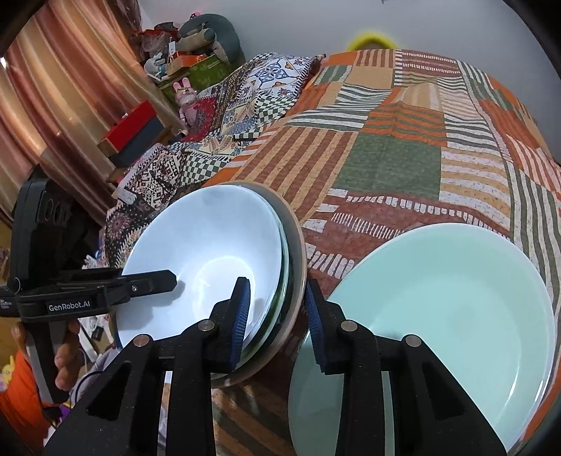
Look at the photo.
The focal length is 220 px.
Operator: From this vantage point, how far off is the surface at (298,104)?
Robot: approximately 444 mm
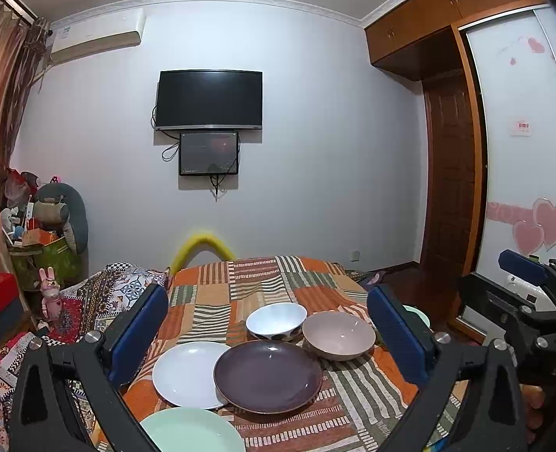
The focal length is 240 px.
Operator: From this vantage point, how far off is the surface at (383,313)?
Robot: approximately 96 mm
